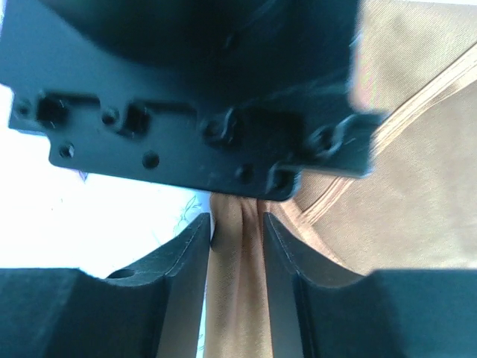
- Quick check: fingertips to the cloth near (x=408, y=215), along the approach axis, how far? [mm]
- About 14mm
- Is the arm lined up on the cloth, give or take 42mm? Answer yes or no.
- No
